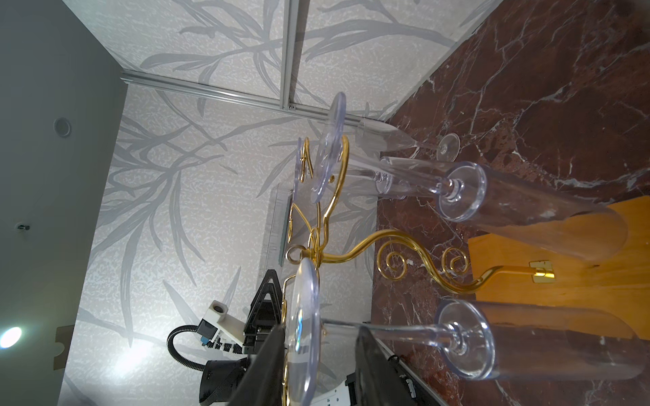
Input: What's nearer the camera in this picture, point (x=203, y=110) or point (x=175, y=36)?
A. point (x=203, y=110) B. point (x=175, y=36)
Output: B. point (x=175, y=36)
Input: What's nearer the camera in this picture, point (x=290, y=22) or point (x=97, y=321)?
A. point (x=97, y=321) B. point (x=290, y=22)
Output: B. point (x=290, y=22)
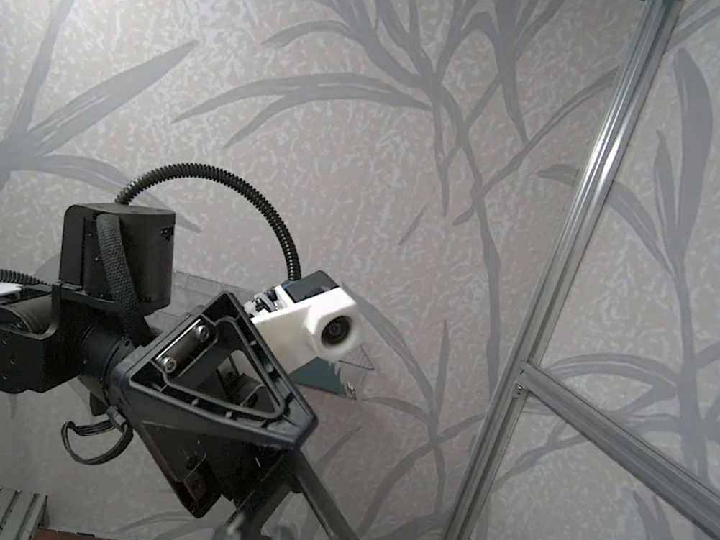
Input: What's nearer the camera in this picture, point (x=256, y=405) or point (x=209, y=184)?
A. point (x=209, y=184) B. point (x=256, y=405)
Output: B. point (x=256, y=405)
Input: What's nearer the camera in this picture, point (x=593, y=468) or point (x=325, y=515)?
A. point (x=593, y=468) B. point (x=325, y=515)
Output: B. point (x=325, y=515)
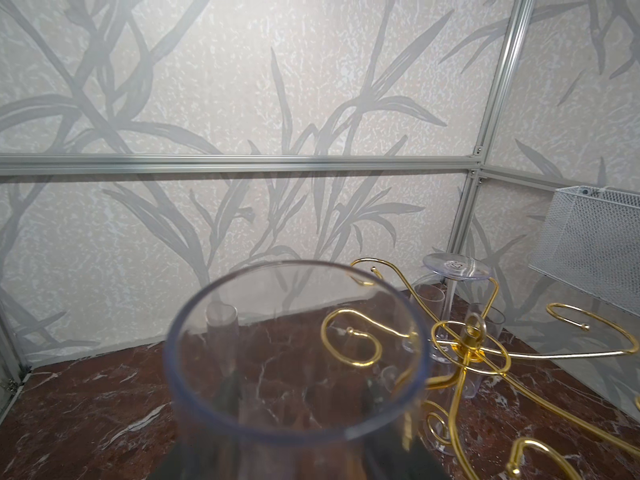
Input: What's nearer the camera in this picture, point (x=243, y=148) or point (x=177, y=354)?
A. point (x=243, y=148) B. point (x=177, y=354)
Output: B. point (x=177, y=354)
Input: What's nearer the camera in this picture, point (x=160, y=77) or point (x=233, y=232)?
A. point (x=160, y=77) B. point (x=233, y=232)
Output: A. point (x=160, y=77)
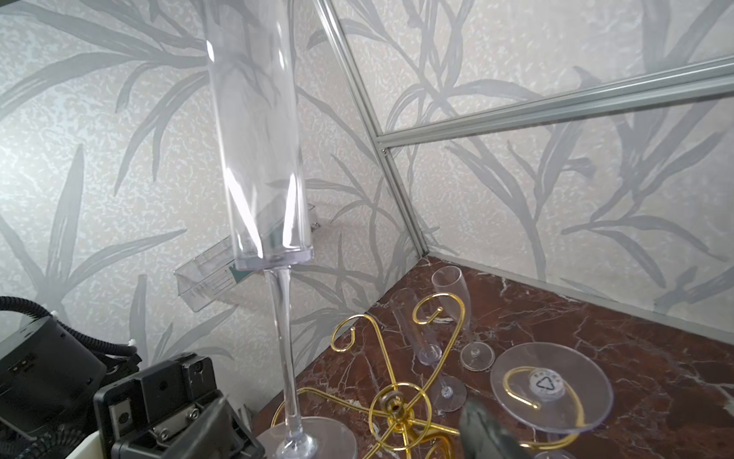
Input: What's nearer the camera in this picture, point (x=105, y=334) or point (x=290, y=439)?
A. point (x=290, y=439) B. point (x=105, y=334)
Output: A. point (x=290, y=439)
